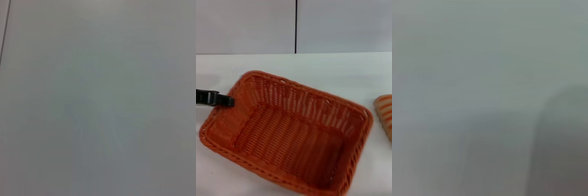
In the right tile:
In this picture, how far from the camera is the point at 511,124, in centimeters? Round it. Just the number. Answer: 29
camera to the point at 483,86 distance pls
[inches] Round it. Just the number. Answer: 11
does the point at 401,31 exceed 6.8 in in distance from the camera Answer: Yes
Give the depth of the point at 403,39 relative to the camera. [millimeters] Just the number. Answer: 285
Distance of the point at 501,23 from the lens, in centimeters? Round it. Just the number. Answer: 31
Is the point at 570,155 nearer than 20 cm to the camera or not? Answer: No
